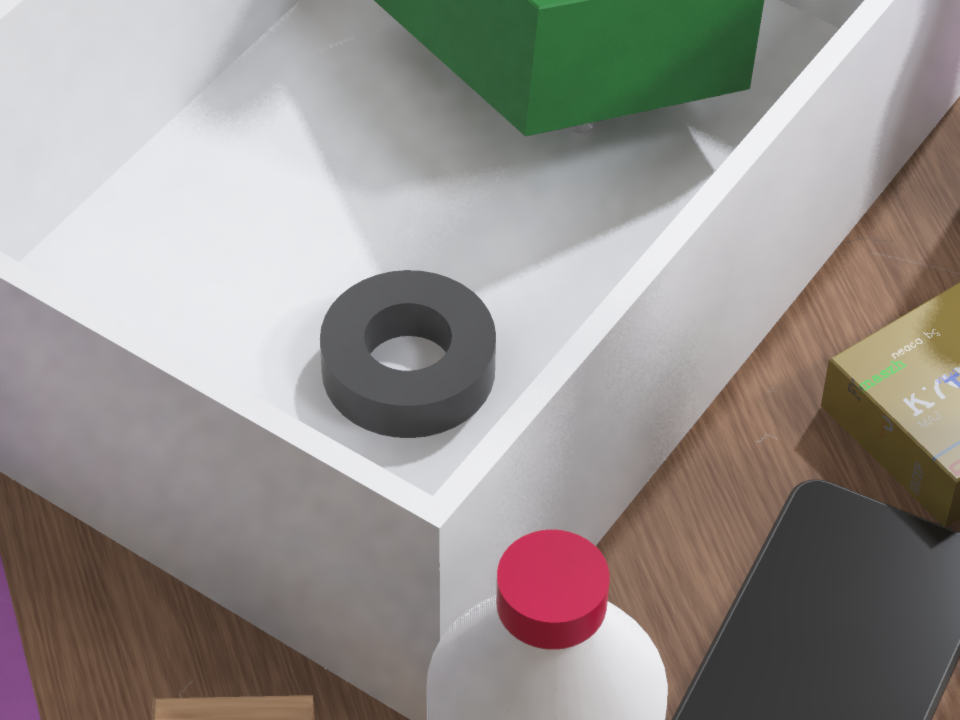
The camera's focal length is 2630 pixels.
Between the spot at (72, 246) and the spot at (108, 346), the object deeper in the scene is the spot at (72, 246).
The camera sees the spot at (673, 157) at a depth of 104.2 centimeters.
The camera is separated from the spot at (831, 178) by 96.6 centimeters.
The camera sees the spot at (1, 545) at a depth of 92.4 centimeters.
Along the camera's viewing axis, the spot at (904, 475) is 93.8 centimeters out.
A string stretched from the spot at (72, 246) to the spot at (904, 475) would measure 32.7 centimeters.
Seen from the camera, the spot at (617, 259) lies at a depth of 100.7 centimeters.
